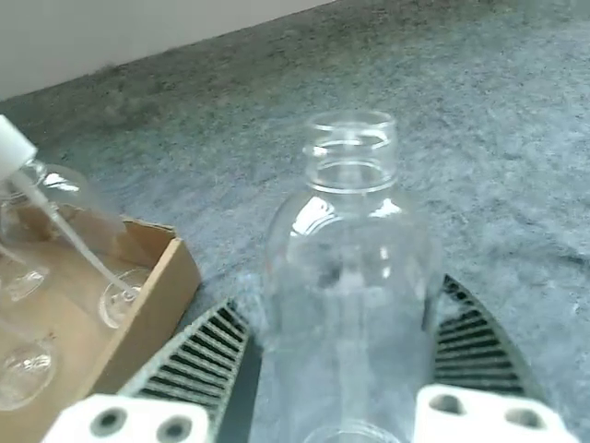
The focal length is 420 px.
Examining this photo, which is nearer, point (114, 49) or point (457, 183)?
point (457, 183)

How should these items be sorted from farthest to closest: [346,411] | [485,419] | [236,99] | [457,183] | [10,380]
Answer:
1. [236,99]
2. [457,183]
3. [10,380]
4. [346,411]
5. [485,419]

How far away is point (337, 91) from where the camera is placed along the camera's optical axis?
13.20 inches

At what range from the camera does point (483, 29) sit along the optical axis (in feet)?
1.19

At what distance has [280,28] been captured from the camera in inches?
16.19

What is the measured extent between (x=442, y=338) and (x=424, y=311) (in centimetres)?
1.1

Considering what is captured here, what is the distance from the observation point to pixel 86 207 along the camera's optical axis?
17.9 centimetres

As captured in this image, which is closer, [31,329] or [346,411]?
[346,411]

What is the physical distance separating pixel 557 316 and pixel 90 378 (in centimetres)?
21.3

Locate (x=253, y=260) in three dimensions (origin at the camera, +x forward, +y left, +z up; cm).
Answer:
(24.4, 2.4, -2.4)

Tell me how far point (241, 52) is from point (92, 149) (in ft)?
0.53

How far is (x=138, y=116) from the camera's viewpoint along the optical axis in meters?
0.35

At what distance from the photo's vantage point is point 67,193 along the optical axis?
0.560ft

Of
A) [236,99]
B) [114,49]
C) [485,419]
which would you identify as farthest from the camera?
[114,49]

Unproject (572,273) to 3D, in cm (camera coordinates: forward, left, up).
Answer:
(21.4, -14.2, -2.7)

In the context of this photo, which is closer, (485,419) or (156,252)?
(485,419)

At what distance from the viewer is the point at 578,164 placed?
25.6 cm

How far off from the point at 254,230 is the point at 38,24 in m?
0.29

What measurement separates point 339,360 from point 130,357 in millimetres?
115

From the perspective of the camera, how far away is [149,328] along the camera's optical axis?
19.7 cm

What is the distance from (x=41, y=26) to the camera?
1.208 ft

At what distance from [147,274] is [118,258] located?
24mm

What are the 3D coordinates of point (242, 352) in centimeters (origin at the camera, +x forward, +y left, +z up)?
(10.1, 1.3, -3.2)
